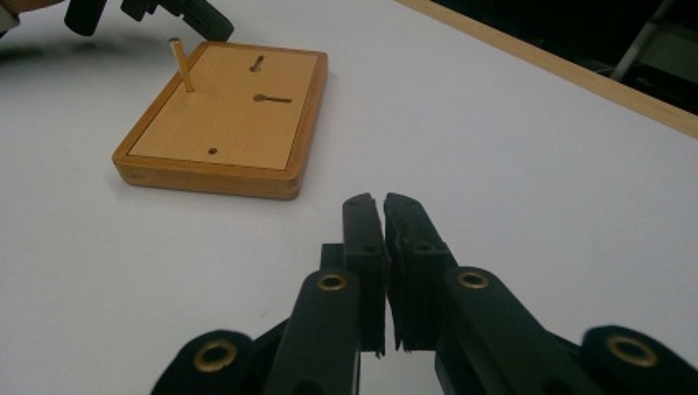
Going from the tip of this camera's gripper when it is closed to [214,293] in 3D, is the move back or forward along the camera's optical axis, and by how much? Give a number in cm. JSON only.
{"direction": "forward", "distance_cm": 7.9}

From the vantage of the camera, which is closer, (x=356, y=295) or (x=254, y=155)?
(x=356, y=295)

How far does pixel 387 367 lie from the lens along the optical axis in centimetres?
17.3

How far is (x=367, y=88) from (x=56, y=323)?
28.1cm

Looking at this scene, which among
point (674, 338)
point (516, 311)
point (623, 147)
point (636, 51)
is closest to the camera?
point (516, 311)

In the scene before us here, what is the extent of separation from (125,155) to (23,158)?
8.3 cm

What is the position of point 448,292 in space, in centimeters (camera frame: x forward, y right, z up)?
(6.8, 1.9, -1.8)

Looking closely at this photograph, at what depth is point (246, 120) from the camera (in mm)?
257

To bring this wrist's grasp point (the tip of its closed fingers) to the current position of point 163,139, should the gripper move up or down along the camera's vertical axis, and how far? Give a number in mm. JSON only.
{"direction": "up", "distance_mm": 45}

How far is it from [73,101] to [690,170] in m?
0.512

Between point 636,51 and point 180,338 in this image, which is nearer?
point 180,338

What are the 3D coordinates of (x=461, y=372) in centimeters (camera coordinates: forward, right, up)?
(6.7, 2.1, -3.3)

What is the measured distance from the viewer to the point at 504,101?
1.112 ft

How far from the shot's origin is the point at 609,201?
0.263 m

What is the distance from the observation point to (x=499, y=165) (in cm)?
27.9

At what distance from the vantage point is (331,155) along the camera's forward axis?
0.270 metres

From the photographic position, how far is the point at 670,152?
0.311m

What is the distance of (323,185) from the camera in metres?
0.250

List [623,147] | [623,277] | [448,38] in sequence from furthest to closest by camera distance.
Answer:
[448,38]
[623,147]
[623,277]

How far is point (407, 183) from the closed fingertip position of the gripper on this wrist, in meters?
0.149

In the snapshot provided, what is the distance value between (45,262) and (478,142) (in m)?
0.302

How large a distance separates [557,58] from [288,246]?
0.420 metres

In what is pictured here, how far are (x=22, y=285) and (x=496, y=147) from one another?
32.2 centimetres

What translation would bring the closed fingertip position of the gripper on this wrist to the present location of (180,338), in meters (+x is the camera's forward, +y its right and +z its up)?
(0.063, -0.092, -0.063)

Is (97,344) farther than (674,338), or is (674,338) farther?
(674,338)

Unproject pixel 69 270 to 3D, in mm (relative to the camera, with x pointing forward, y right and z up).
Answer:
(193, -152, -40)

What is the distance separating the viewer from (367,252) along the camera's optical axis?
0.078 metres
